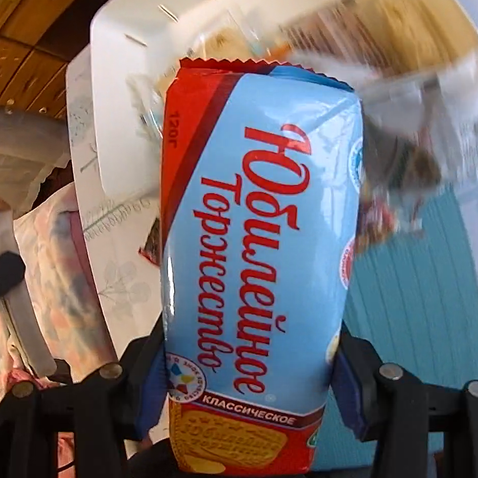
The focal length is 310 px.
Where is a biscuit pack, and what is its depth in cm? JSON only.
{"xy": [261, 154], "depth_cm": 7.8}
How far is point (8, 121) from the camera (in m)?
0.978
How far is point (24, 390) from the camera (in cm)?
6.2
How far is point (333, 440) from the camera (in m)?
0.257
